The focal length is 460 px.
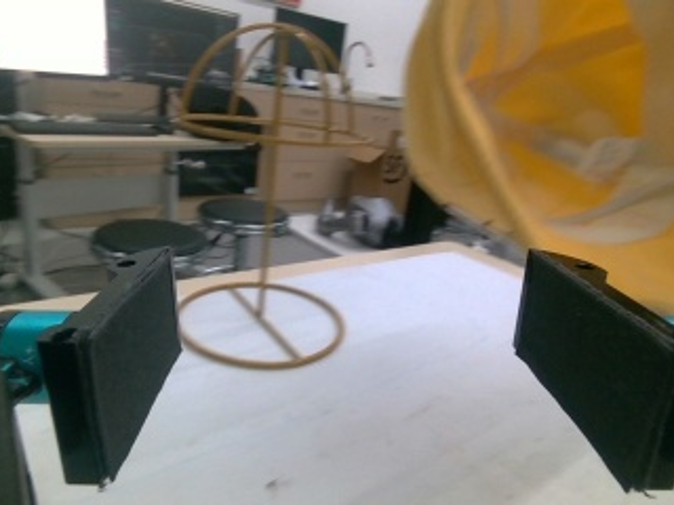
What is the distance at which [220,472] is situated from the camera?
25.7 centimetres

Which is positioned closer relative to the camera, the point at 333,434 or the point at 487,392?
the point at 333,434

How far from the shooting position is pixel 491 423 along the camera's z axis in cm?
33.9

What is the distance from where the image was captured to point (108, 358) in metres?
0.068

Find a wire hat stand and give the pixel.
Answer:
(266, 211)

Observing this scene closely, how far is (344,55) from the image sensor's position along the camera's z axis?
3652 millimetres

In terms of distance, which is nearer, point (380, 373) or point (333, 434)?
point (333, 434)

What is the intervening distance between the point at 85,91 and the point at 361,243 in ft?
5.458

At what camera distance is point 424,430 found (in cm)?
32.2

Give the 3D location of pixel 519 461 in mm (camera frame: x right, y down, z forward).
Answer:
(118, 137, 306)

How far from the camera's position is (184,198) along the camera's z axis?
283.9cm

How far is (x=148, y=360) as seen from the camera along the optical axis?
82mm

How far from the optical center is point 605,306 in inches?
3.06

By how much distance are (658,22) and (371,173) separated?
2.952 meters

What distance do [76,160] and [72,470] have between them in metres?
2.482

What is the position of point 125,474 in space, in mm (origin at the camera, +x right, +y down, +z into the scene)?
(-117, 123, 244)

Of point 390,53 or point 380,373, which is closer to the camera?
point 380,373

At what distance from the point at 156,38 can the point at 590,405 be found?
6.524ft
